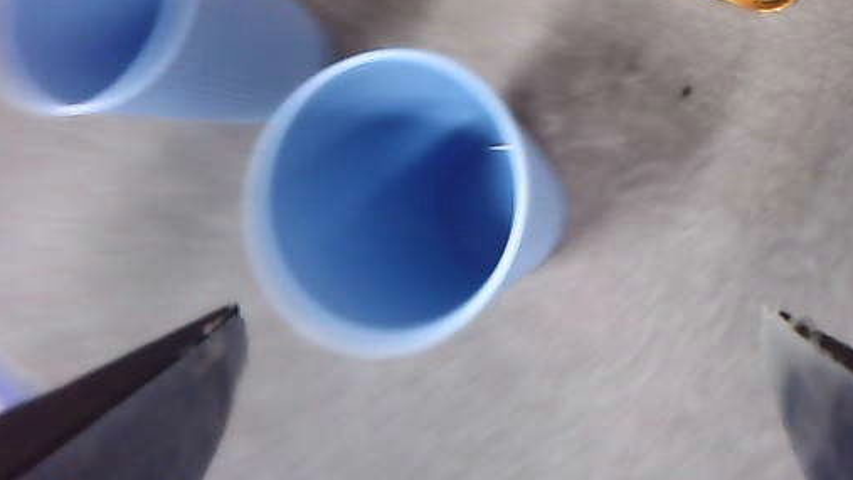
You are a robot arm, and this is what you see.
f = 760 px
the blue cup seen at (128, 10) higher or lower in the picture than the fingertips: higher
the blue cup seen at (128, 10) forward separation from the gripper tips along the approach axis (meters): 0.21
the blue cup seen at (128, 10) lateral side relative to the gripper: left
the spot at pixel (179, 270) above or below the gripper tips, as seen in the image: above
